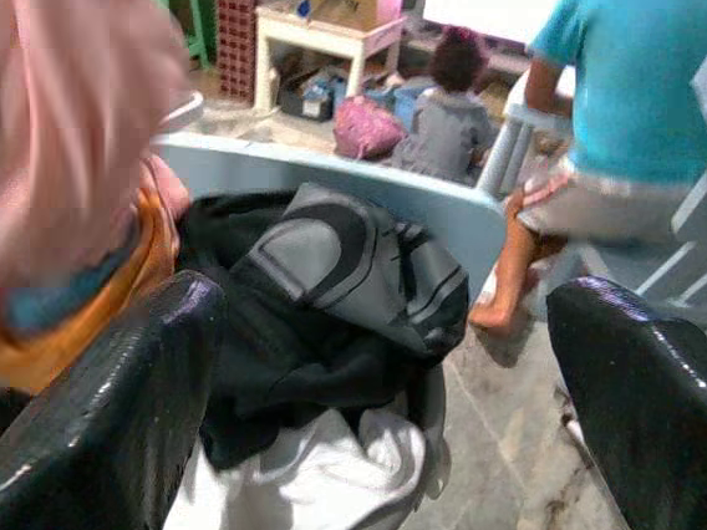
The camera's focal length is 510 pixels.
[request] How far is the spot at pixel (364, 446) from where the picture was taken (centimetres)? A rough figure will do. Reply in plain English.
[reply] The spot at pixel (364, 446) sits 28 cm from the camera.
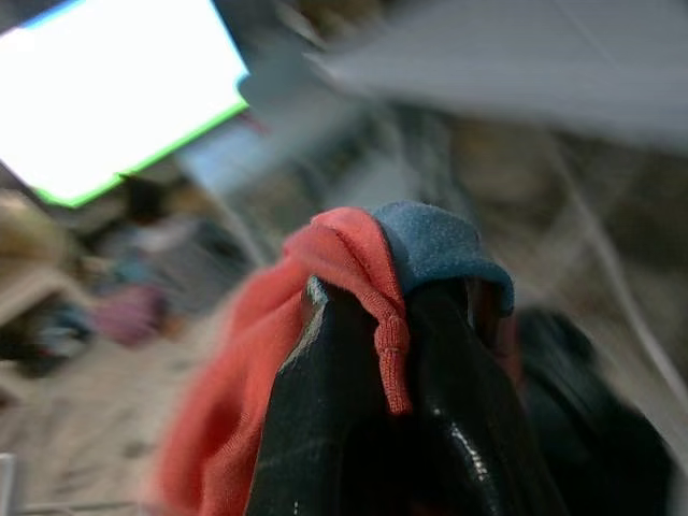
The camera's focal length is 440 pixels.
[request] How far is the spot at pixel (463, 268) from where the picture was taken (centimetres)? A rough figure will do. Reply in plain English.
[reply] The spot at pixel (463, 268) sits 8 cm from the camera.
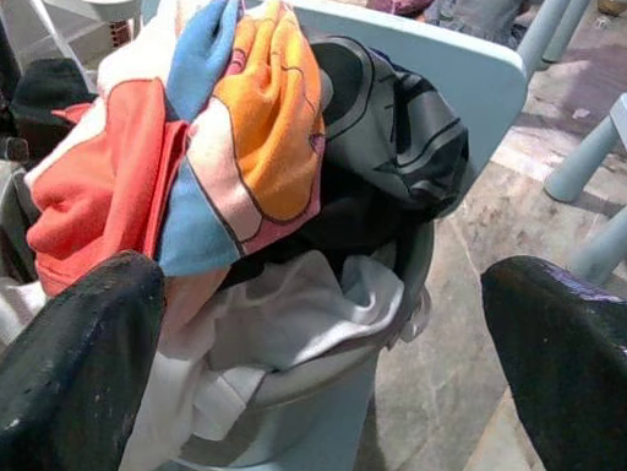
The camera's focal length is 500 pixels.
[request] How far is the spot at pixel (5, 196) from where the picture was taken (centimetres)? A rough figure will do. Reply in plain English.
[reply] The spot at pixel (5, 196) sits 35 cm from the camera.
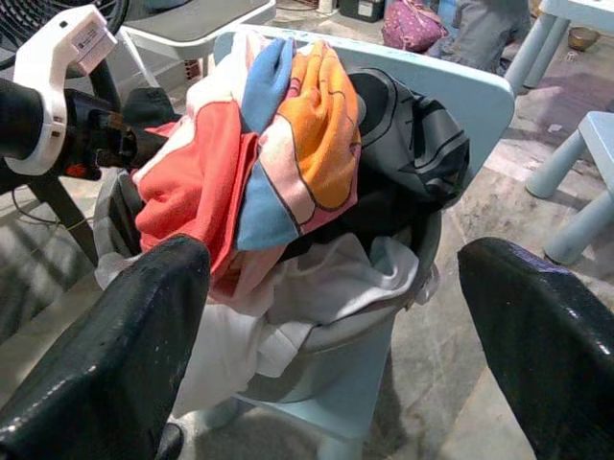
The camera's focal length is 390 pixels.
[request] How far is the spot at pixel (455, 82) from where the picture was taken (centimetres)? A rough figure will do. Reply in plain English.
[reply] The spot at pixel (455, 82) sits 42 cm from the camera.
